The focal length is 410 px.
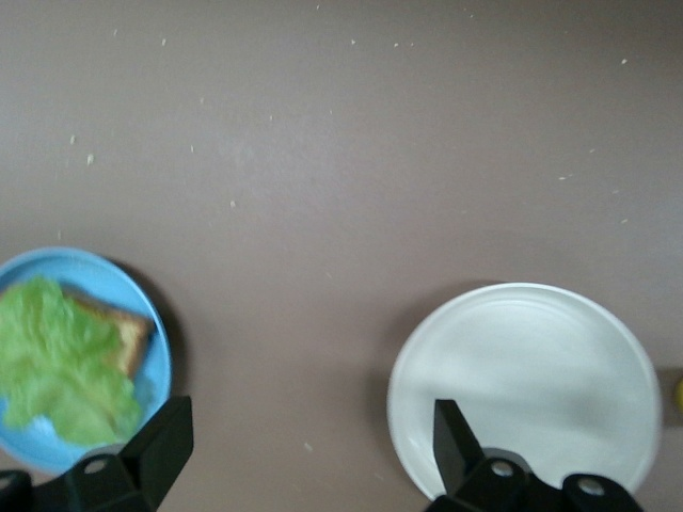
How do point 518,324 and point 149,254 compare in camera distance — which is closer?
point 518,324

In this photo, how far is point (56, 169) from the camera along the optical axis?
38.0cm

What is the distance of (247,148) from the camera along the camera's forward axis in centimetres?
35.7

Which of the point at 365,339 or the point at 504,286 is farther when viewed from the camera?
the point at 365,339

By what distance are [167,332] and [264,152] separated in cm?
18.4

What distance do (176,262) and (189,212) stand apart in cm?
4.6

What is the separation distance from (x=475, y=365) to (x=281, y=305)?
0.168m

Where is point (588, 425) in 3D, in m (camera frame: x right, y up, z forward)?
(0.192, -0.132, 0.321)

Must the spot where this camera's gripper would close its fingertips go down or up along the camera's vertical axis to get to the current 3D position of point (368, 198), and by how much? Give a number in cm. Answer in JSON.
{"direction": "up", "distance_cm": 10.9}

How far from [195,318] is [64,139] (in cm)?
20.7

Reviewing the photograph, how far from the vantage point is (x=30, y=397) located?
33.7 centimetres

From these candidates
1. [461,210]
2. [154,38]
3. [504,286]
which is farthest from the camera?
[154,38]

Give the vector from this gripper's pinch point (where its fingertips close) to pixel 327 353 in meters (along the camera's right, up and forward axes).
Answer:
(-0.004, -0.023, 0.191)

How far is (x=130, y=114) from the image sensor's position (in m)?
0.369

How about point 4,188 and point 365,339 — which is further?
point 4,188

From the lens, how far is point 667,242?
12.49 inches

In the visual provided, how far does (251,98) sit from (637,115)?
311 millimetres

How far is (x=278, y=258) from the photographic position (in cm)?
35.8

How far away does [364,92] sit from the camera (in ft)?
1.125

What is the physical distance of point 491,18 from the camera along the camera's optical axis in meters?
0.327

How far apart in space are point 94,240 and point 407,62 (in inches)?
12.57

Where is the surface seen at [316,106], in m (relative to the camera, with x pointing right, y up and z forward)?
(-0.023, 0.128, 0.348)

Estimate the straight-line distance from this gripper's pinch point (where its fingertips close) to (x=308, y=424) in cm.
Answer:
21.4

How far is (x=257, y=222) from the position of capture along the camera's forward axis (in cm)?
35.9

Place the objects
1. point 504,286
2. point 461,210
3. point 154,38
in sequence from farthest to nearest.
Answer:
point 154,38, point 461,210, point 504,286

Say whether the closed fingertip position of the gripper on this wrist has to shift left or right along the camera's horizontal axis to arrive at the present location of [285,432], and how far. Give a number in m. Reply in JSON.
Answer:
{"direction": "left", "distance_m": 0.041}

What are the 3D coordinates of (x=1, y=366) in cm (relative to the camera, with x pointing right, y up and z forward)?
(-29.3, -9.3, 35.0)
